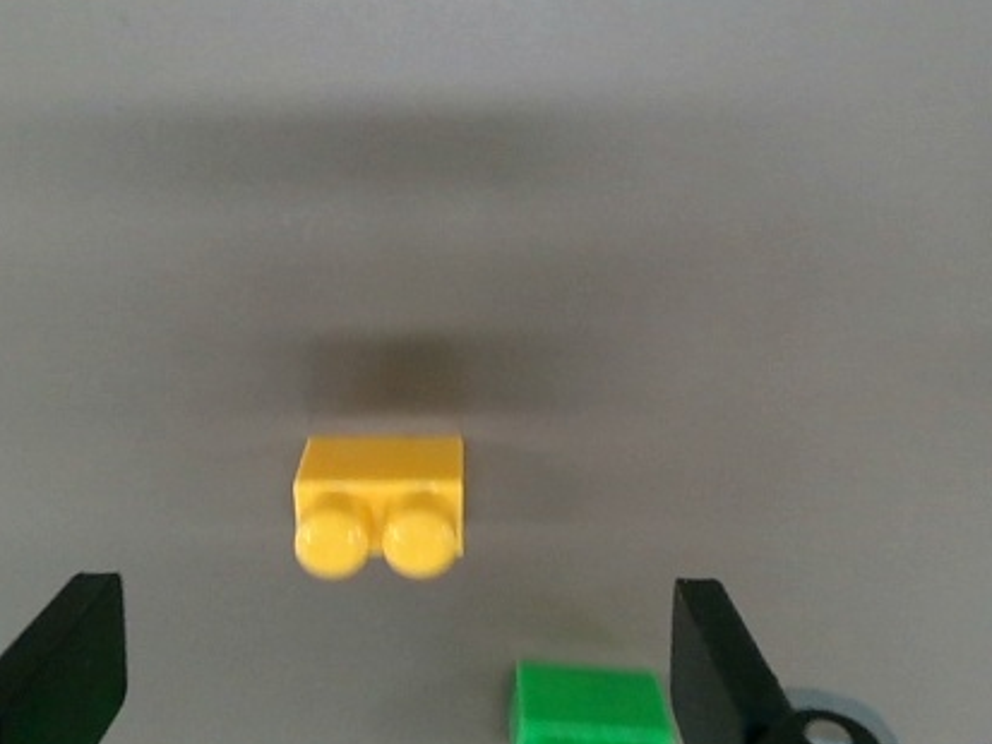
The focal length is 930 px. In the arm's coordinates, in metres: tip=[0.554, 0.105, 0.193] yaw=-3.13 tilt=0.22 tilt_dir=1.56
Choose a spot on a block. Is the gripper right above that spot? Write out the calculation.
Block: pixel (371, 495)
Spot straight below the gripper: (436, 249)
Error right in the picture ≈ -0.025 m
Error up in the picture ≈ -0.082 m
Picture right, in the arm's axes = (cos(yaw), sin(yaw)) = (cos(-3.13), sin(-3.13)) = (-1.000, -0.012)
Picture up, in the arm's axes = (-sin(yaw), cos(yaw)) = (0.012, -1.000)
Move = error right · picture right + error up · picture up = -0.025 · (-1.000, -0.012) + (-0.082) · (0.012, -1.000) = (0.024, 0.082) m
New position = tip + move = (0.554, 0.105) + (0.024, 0.082) = (0.578, 0.187) m
Length of the move = √(0.024² + 0.082²) = 0.085 m
Lined up (within 0.02 m)? 0.085 ≥ 0.02, so no
